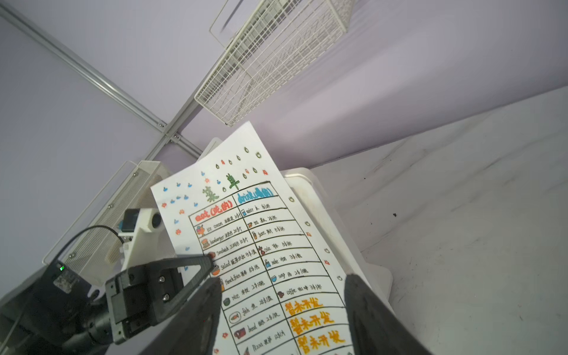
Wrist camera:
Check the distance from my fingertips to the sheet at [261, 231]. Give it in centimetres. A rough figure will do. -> 15 cm from the fingertips.
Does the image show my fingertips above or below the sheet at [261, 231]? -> The fingertips appear below the sheet at [261, 231] in the image.
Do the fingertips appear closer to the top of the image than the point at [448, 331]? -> Yes.
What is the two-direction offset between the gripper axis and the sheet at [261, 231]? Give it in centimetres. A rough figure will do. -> Shift 3 cm left and 8 cm down.
